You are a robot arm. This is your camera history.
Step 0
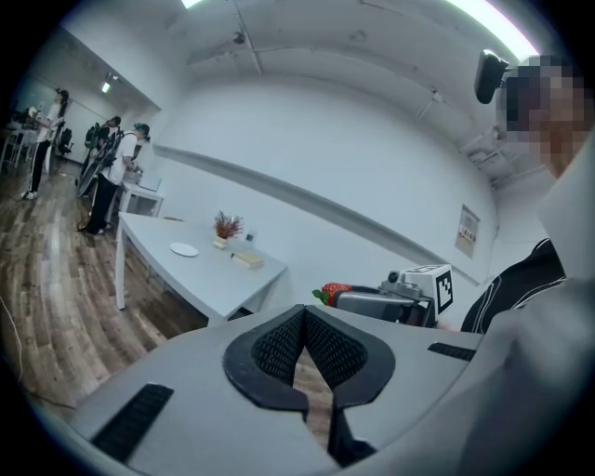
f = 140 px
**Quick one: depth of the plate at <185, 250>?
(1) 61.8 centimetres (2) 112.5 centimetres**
(1)

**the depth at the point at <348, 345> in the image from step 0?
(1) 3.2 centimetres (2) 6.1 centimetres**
(2)

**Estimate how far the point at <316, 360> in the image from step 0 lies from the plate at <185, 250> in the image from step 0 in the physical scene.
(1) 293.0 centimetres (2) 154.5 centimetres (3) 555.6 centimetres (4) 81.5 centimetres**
(4)

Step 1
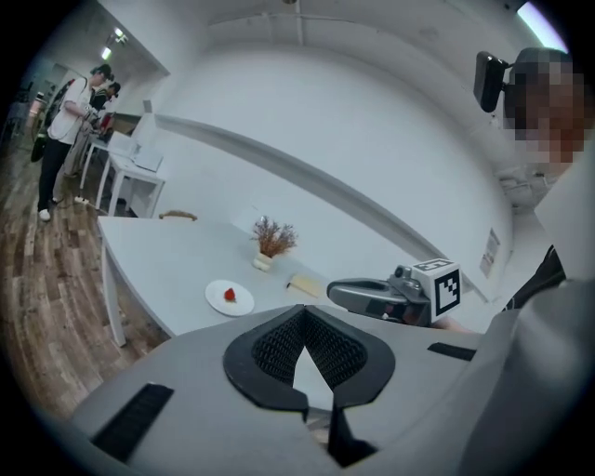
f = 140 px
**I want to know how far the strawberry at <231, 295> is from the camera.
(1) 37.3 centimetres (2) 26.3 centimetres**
(1)

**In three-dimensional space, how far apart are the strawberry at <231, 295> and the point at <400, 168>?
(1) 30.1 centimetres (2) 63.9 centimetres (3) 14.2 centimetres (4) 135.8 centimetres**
(4)

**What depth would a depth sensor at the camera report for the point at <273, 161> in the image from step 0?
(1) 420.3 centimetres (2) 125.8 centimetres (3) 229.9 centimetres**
(2)

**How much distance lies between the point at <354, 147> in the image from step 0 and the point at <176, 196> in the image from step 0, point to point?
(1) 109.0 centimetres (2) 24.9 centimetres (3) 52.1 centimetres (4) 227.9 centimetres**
(4)

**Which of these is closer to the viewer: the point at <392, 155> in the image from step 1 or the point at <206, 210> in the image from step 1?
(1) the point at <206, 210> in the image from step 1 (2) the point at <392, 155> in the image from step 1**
(2)

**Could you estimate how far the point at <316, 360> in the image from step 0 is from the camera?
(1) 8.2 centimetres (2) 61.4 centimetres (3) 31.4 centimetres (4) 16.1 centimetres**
(1)

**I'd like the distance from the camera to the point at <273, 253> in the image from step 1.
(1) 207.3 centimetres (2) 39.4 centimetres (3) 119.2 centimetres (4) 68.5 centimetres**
(4)

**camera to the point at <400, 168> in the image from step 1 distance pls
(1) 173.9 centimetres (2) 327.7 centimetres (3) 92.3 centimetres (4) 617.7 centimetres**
(3)

